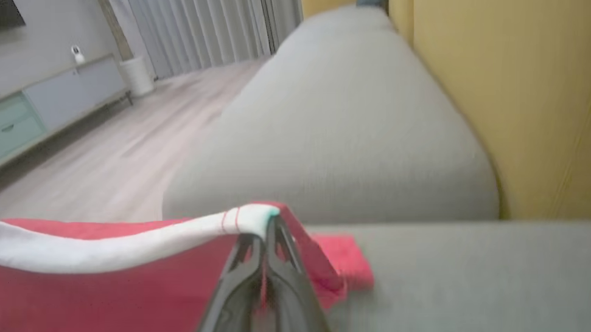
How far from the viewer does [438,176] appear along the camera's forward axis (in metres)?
0.436

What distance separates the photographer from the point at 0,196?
62.75 inches

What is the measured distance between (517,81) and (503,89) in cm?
3.8

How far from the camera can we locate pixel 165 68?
12.722 ft

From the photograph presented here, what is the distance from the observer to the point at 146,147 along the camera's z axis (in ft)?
5.814

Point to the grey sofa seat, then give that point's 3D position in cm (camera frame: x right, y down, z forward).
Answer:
(479,311), at (12.2, 9.6, 20.0)

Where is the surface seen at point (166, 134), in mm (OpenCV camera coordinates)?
(-838, -210, 1899)

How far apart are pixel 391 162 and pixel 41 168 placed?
7.792ft

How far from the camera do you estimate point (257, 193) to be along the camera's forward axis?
47.9 cm

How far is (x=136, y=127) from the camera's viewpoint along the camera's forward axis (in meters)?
2.201

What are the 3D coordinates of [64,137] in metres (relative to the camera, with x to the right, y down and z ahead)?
(-2.021, -0.262, 2.431)

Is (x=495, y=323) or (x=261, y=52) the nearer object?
(x=495, y=323)

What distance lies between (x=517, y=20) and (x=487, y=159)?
0.189m

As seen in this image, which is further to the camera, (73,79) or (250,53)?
(250,53)

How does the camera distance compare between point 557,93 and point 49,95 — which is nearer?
point 557,93

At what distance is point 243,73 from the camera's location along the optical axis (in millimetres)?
3008

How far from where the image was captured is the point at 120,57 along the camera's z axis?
3.079m

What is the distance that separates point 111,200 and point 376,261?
4.437 feet
